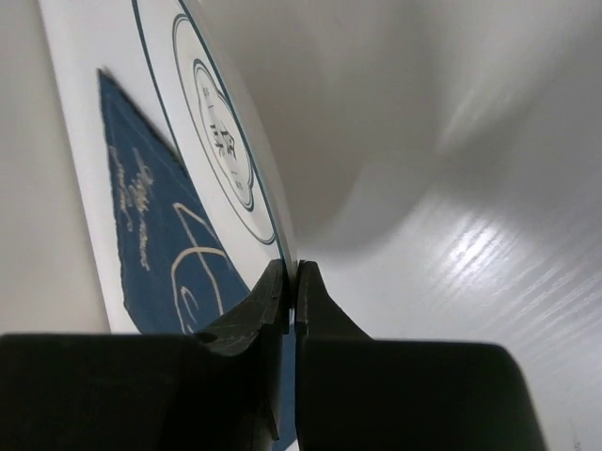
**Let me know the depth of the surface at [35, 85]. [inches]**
Roughly 18.9 in.

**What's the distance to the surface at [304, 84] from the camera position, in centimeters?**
Roughly 18.3 cm.

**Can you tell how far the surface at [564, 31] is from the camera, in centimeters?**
Roughly 10.6 cm.

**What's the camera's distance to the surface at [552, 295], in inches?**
Roughly 5.3 in.

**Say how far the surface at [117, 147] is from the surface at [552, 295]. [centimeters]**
Roughly 41.9 cm.

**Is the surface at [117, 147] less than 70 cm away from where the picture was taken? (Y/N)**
Y.

